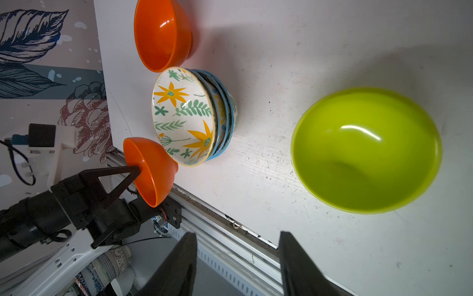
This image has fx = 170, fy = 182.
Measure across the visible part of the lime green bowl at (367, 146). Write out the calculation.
Physical span: about 10.6 cm
Opposite edges: (366, 88), (366, 213)
Span in pixels = 213 - 88 = 125 px
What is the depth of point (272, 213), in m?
0.28
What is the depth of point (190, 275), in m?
0.09
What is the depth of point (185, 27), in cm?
24.8
